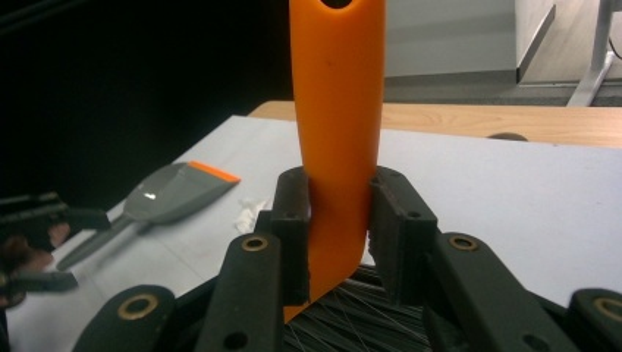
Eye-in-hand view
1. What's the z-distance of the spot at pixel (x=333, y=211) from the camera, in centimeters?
9.7 cm
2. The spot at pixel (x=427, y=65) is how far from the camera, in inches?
72.4 in
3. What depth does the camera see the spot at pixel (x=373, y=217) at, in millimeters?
97 mm
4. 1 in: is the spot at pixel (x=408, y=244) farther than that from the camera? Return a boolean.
true
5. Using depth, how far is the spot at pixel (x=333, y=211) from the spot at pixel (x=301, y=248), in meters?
0.025 m
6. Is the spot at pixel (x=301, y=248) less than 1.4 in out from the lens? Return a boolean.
false
